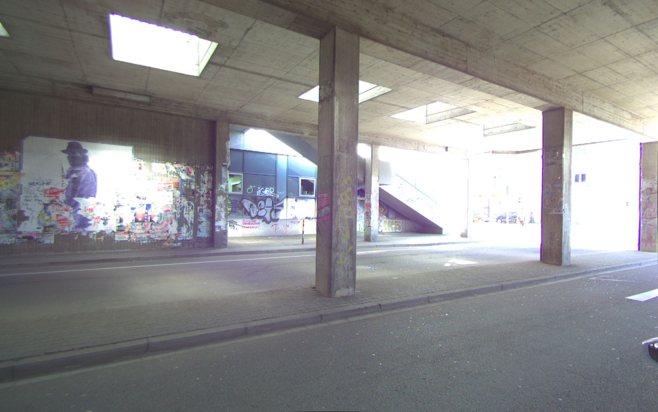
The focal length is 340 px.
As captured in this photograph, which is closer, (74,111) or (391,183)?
(74,111)

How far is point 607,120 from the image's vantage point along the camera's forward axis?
10529 millimetres

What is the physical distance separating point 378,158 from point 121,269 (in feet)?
40.1

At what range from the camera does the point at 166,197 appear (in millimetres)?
11552

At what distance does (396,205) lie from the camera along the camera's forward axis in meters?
20.9

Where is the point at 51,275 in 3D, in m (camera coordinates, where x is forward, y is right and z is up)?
(7.04, -5.84, -1.35)

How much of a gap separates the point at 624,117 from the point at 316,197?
11.7 meters

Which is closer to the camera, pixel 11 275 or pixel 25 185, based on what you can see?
pixel 11 275

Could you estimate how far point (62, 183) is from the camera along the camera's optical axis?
10079mm

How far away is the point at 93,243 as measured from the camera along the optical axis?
1049 centimetres

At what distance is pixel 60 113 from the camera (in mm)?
10054

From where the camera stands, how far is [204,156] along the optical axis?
39.9 feet

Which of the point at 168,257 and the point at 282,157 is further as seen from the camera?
the point at 282,157

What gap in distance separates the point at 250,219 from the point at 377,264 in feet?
31.2

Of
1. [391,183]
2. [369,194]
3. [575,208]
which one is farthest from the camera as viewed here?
[575,208]

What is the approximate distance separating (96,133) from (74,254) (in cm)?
363

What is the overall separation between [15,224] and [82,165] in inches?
89.6

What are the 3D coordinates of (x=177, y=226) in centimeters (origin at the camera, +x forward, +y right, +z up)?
(1178, -536, -61)

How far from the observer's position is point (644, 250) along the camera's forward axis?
12019 millimetres

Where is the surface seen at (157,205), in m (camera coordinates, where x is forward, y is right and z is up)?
(11.43, -5.89, 0.09)

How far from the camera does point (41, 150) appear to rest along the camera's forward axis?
9.83m

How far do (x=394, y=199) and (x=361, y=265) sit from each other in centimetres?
1187

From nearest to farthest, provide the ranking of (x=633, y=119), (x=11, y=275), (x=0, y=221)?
(x=11, y=275) < (x=0, y=221) < (x=633, y=119)
